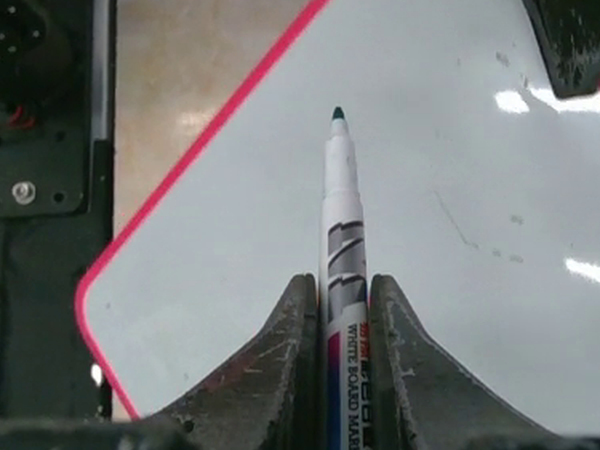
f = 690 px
<question>Along the viewing direction, how far away is the whiteboard marker at column 341, row 216?
[A] 3.4 centimetres [B] 5.6 centimetres [C] 9.1 centimetres [D] 14.9 centimetres</question>
<answer>[D] 14.9 centimetres</answer>
<question>What is the distance between the camera and the board at column 522, row 255?
[A] 21.8 centimetres [B] 11.9 centimetres</question>
<answer>[A] 21.8 centimetres</answer>
<question>How far does the spot at pixel column 522, row 234 lie from the point of view of this shot?
[A] 6.2 centimetres [B] 21.6 centimetres [C] 40.3 centimetres [D] 11.6 centimetres</question>
<answer>[B] 21.6 centimetres</answer>
<question>The spot at pixel column 252, row 199 — depth?
[A] 49.3 centimetres [B] 28.3 centimetres</question>
<answer>[B] 28.3 centimetres</answer>
<question>If I'm looking through this camera, how far away is the spot at pixel column 365, row 80?
[A] 6.8 centimetres [B] 12.8 centimetres [C] 24.1 centimetres</question>
<answer>[C] 24.1 centimetres</answer>
<question>What distance is the spot at pixel column 412, row 124 from the camera at?
[A] 10.9 centimetres [B] 23.4 centimetres [C] 5.1 centimetres [D] 50.2 centimetres</question>
<answer>[B] 23.4 centimetres</answer>
<question>How far is the spot at pixel column 100, row 138 from where the picture was taken?
[A] 45.5 centimetres [B] 81.9 centimetres [C] 147.4 centimetres</question>
<answer>[A] 45.5 centimetres</answer>
<question>How far back from the lens is the spot at pixel column 597, row 148?
[A] 30.5 centimetres [B] 46.7 centimetres [C] 13.0 centimetres [D] 19.9 centimetres</question>
<answer>[D] 19.9 centimetres</answer>
